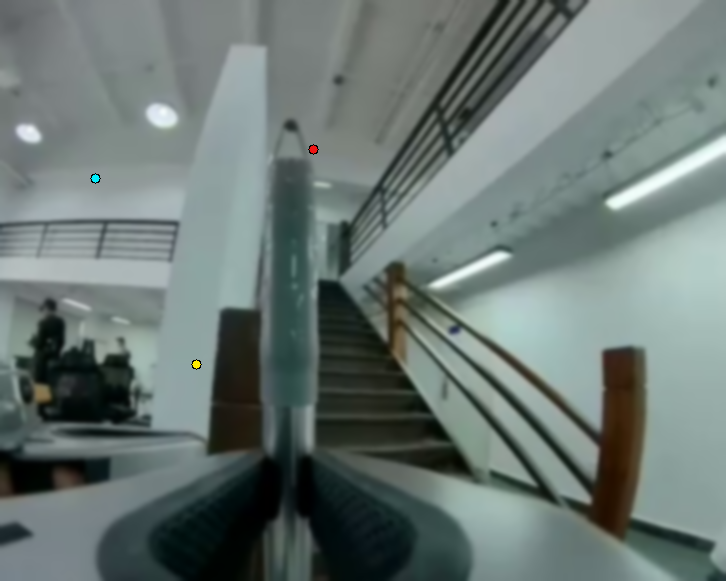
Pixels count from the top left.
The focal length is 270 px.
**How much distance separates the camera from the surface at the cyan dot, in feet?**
~12.8 feet

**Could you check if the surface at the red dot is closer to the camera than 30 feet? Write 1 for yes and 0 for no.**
1

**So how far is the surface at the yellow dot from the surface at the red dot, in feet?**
~20.4 feet

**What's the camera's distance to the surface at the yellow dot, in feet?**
~1.2 feet

